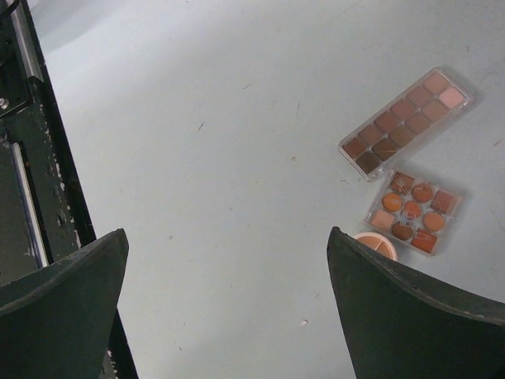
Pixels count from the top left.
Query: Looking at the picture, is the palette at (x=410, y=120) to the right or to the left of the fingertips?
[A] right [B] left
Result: [A] right
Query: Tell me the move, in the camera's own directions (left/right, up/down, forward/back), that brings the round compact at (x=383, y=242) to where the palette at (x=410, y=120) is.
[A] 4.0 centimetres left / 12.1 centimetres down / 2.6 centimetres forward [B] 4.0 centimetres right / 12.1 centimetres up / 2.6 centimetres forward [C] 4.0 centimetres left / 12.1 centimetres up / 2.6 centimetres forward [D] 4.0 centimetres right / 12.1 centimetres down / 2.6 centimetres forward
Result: [B] 4.0 centimetres right / 12.1 centimetres up / 2.6 centimetres forward
